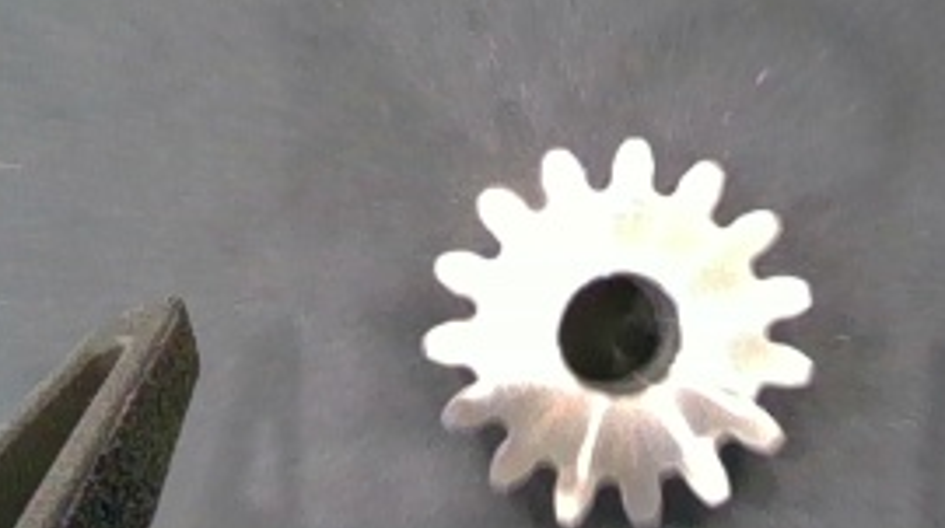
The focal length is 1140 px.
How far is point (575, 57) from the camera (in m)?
0.170
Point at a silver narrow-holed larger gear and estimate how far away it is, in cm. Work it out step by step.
Pixel: (617, 351)
Edges: (428, 333), (764, 333)
Apparent span = 764 − 428 = 336 px
Physical span ≈ 4.2 cm
Distance = focal length × physical span / apparent span = 1140 × 4.2 / 336 = 14.2 cm
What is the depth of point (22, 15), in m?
0.168
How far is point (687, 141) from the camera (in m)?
0.172
